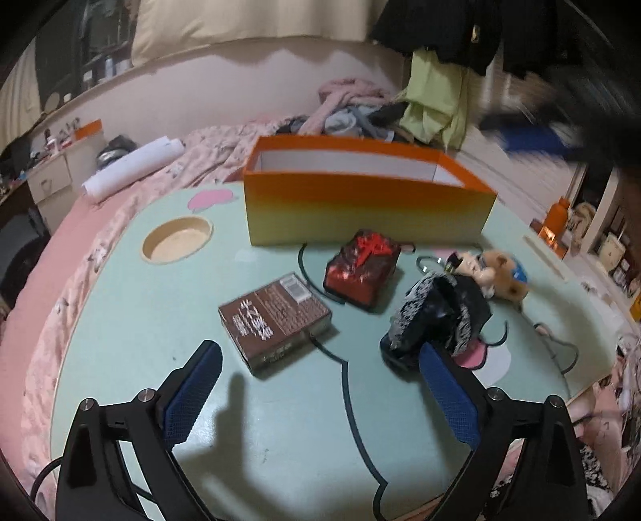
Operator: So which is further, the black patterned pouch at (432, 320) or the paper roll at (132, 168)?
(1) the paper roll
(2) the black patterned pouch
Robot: (1) the paper roll
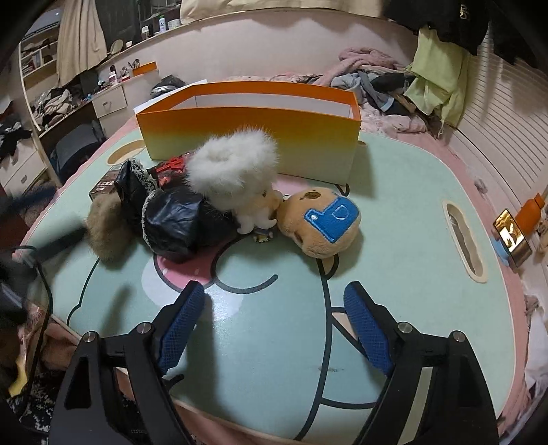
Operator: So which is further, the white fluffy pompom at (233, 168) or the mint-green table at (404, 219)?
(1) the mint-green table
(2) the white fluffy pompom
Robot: (1) the mint-green table
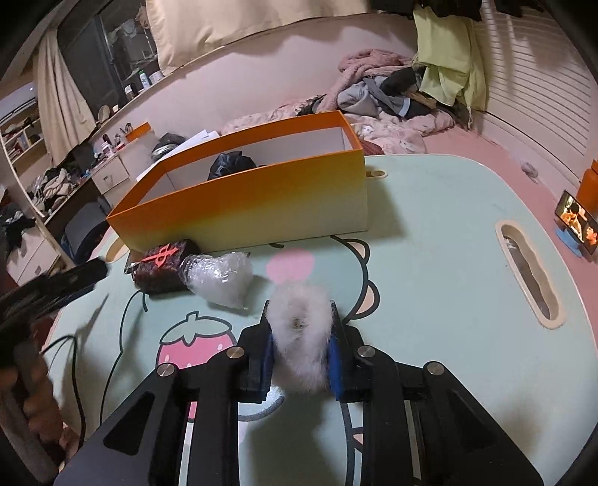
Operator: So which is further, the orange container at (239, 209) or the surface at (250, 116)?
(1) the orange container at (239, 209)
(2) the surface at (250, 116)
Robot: (2) the surface at (250, 116)
